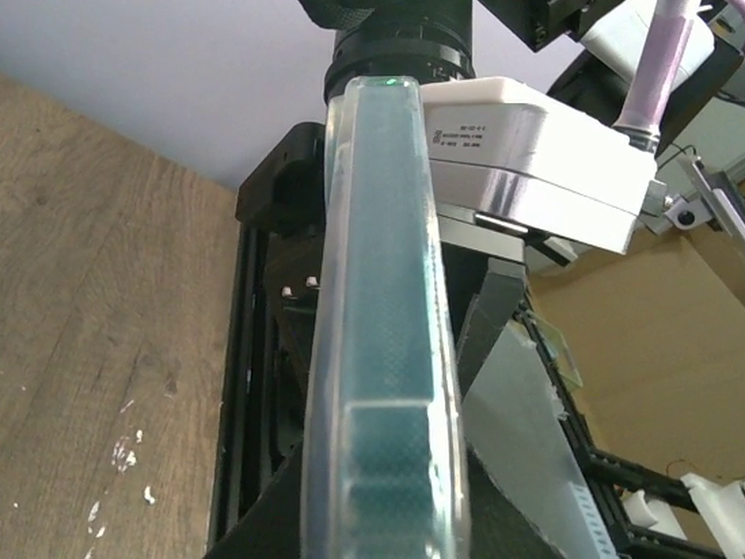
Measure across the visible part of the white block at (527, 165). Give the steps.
Real size ≈ 2.8 cm
Edge pixels: (510, 221), (549, 97)
Apparent size = √((549 - 510)² + (221 - 97)²) = 130 px
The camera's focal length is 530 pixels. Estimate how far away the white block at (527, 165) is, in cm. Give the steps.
Depth = focal length · real size / apparent size = 530 · 2.8 / 130 = 11.4 cm
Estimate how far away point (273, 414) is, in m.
0.47
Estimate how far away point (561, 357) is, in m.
1.41
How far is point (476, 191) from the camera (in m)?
0.13
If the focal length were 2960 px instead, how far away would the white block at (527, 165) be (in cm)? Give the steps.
Depth = focal length · real size / apparent size = 2960 · 2.8 / 130 = 63.8 cm
